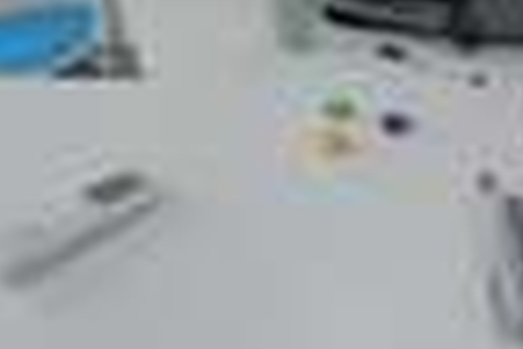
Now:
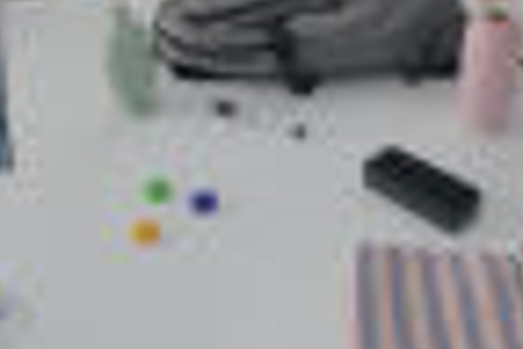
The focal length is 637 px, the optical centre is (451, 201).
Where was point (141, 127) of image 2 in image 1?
[298, 59]
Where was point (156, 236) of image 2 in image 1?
[345, 147]
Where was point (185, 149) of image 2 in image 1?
[352, 82]
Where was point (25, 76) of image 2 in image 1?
[148, 8]
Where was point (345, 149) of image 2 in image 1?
out of view
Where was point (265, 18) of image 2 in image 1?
out of view
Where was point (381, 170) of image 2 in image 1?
out of view
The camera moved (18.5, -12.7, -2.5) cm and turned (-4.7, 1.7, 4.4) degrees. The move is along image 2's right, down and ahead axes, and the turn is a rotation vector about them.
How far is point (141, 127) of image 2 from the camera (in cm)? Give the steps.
Match in image 1: (298, 59)
Lens distortion: too large to triangulate
Depth ~ 77.3 cm
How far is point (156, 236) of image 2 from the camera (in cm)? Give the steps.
Match in image 1: (345, 147)
Lens distortion: too large to triangulate
Depth ~ 61.6 cm
